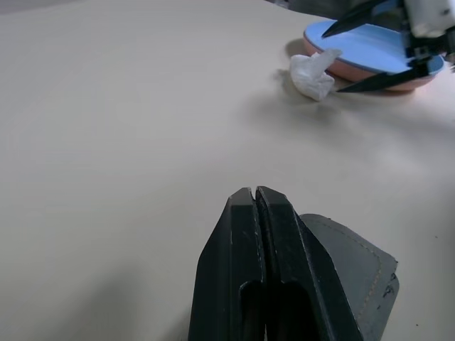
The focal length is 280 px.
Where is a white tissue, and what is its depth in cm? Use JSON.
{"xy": [310, 79], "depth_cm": 30.7}
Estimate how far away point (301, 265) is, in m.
0.061
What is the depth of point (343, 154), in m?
0.241
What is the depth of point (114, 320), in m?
0.125
